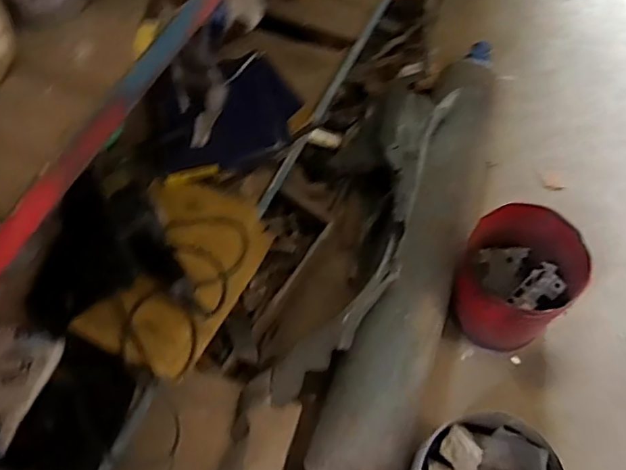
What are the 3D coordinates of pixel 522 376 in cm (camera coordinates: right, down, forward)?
(52.1, 34.7, 133.1)

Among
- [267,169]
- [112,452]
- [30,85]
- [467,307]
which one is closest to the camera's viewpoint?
[30,85]

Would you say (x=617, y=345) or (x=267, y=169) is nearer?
(x=267, y=169)

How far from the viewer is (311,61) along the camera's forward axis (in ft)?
3.775

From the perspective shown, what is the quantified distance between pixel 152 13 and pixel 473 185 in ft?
3.844

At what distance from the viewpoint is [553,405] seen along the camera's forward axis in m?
1.319

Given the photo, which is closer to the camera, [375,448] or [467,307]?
[375,448]

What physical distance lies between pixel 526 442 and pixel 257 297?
2.054 feet

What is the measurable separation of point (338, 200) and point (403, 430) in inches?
24.52

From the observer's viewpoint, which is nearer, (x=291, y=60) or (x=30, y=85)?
(x=30, y=85)

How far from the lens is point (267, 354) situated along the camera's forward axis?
1.370 meters

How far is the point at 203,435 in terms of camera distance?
3.542 feet

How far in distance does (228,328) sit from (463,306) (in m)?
0.577

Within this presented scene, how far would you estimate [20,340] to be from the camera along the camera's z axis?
3.079ft

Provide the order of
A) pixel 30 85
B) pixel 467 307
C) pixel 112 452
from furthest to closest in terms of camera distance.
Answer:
pixel 467 307
pixel 112 452
pixel 30 85

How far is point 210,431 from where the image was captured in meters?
1.090

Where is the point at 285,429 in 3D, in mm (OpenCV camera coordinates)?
(-53, 402, 1158)

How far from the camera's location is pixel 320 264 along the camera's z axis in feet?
4.760

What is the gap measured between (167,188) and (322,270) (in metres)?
0.539

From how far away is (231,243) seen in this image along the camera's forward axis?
0.958 meters

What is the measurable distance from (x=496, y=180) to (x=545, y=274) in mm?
377

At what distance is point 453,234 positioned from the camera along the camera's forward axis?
1348 mm

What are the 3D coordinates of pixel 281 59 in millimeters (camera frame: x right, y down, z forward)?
(-66, -381, 1158)
